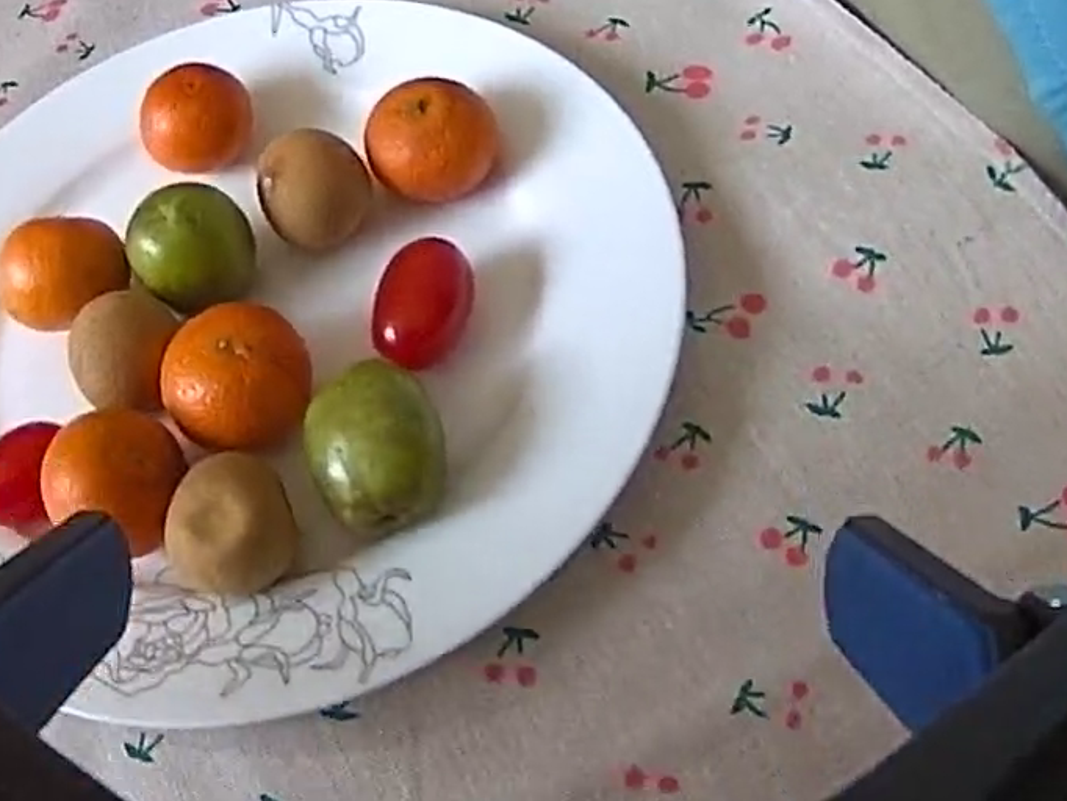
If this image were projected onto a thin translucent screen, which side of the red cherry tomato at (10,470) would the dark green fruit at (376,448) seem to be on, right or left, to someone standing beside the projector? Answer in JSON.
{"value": "right"}
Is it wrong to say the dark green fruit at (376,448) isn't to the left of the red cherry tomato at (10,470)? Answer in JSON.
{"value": "no"}
